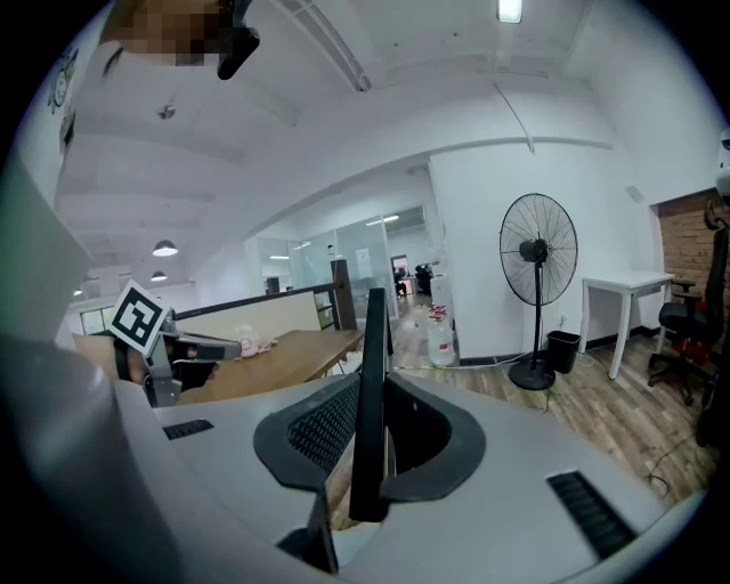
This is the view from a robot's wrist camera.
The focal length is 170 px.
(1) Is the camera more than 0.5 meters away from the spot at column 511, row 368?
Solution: yes
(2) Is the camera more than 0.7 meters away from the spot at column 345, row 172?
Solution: yes
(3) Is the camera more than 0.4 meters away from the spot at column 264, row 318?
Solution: yes
